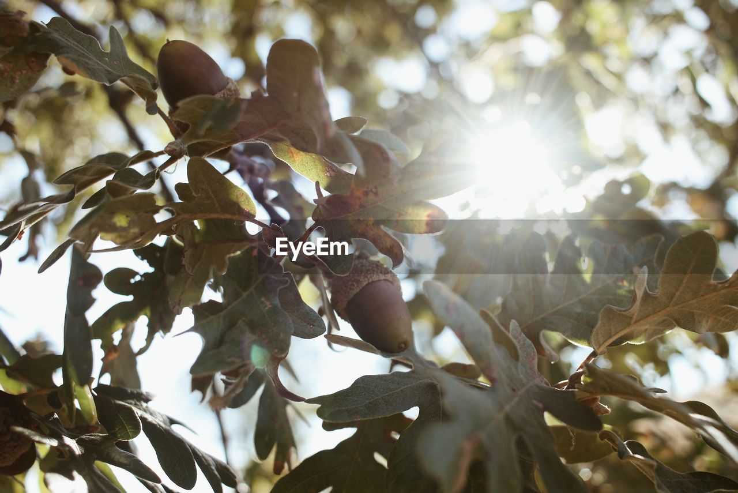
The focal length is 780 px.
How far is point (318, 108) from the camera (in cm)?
17.0
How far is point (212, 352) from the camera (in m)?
0.178
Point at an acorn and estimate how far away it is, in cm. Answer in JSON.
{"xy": [373, 305], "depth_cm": 20.3}
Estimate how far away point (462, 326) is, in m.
0.167
